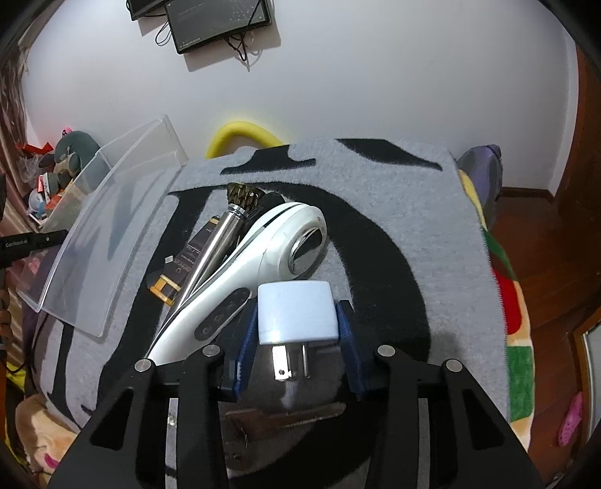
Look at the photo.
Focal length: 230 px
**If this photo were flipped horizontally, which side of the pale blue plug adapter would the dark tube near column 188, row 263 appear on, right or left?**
right

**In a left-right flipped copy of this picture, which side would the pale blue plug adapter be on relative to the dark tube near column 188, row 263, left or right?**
left

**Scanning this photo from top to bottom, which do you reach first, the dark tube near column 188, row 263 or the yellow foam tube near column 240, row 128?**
the yellow foam tube

